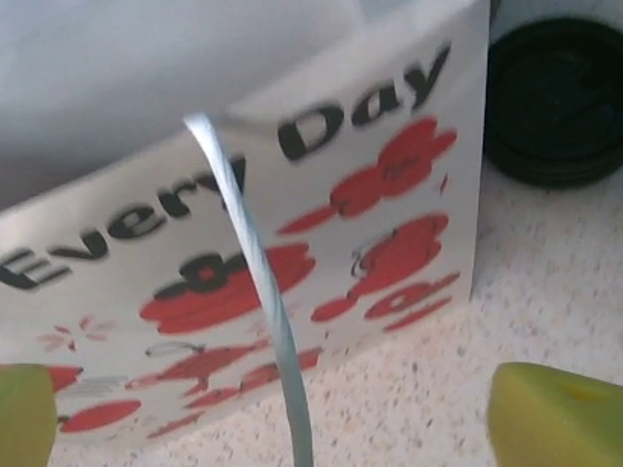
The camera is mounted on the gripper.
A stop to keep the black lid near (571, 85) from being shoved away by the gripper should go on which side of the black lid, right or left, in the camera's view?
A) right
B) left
A
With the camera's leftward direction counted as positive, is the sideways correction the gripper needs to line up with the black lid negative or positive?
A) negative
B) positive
A
